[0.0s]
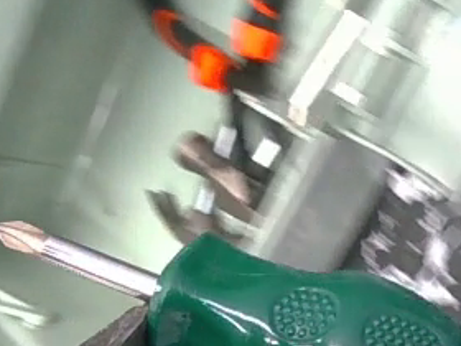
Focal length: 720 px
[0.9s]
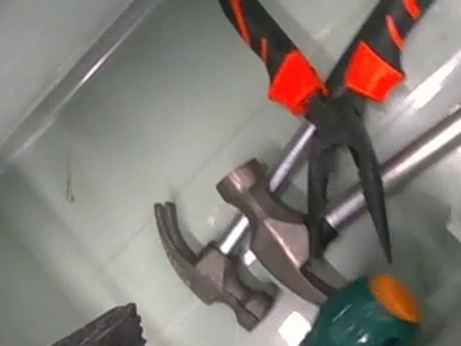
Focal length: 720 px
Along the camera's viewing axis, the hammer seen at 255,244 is 0.29 metres out.
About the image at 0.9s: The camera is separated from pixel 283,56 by 0.28 metres.
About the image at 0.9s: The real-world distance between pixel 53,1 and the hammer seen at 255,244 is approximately 0.14 metres.
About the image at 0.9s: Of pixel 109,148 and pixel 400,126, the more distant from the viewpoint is pixel 109,148.
